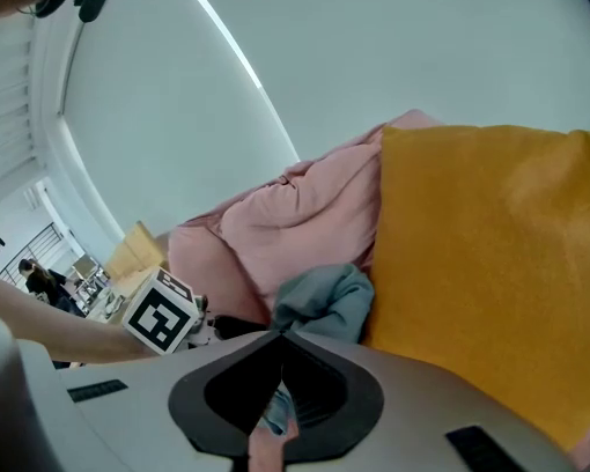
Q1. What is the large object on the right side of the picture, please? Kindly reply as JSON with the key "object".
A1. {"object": "cushion"}

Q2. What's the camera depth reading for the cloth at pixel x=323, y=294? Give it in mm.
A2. 218 mm, roughly.

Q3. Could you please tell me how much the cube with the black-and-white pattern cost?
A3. Sorry, the photo can't show that.

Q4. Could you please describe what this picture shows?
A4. A gripper's jaws point toward soft furnishings and crumpled fabric against a pale wall, with an arm and a marker-covered cube on the left and a person in the background.

